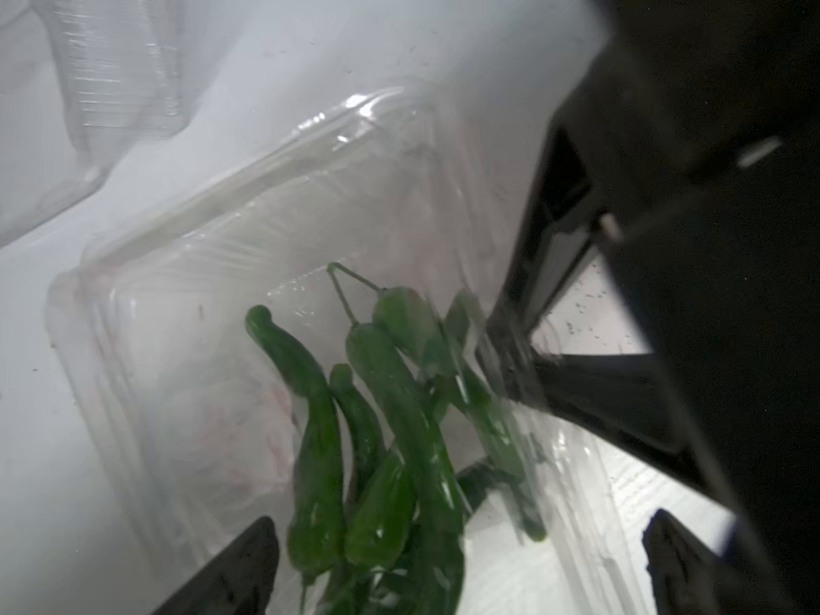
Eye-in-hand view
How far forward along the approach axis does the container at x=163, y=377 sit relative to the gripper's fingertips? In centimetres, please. 12.7
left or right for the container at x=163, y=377 left
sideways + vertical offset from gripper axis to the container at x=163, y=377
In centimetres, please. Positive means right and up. (-17.8, -4.2)
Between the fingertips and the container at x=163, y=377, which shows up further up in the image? the container at x=163, y=377
